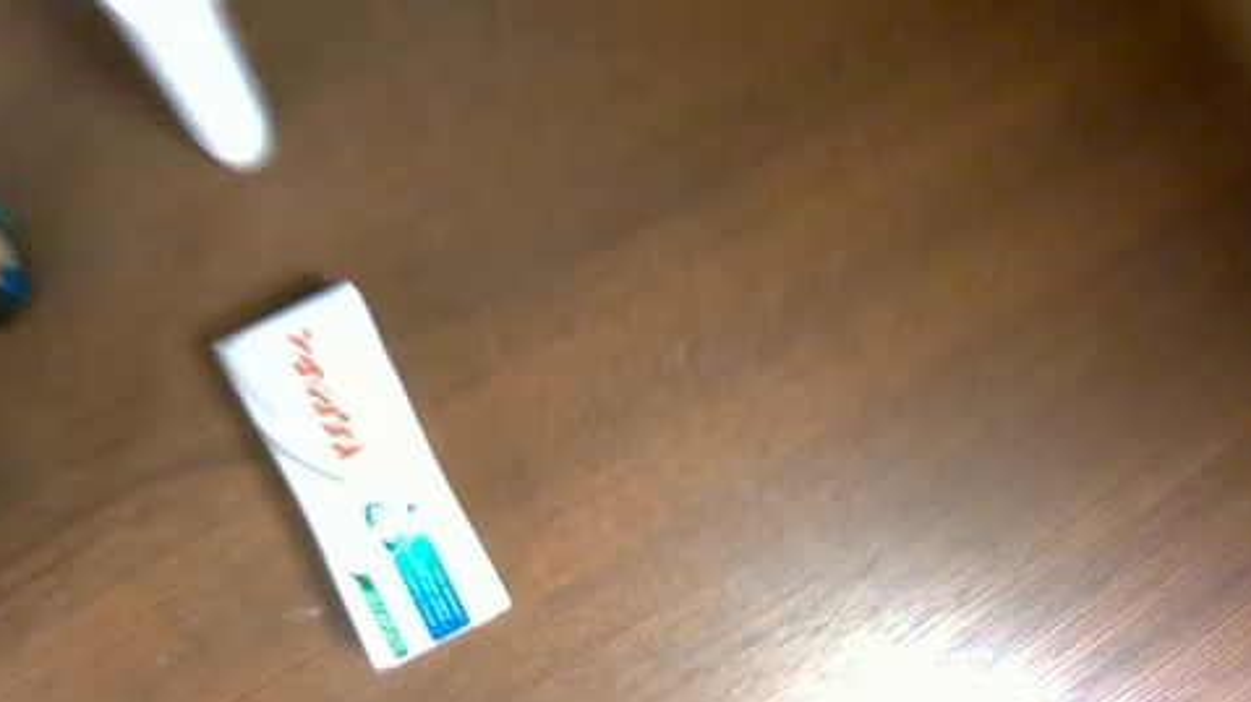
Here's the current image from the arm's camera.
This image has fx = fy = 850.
### I'm about to grab the white carton located at (309, 366). How wide is it, in centimetres? Roughly is fine. Format: JSON
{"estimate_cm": 5}

### distance camera the white carton located at (309, 366)
Answer in centimetres. Roughly is fine. Format: JSON
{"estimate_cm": 28}

